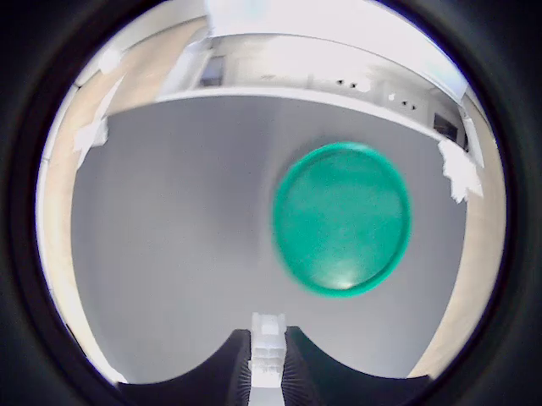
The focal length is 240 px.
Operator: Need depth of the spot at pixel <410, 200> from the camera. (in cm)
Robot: 13 cm
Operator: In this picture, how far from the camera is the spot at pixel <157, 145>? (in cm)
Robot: 14 cm
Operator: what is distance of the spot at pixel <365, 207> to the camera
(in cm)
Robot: 13 cm
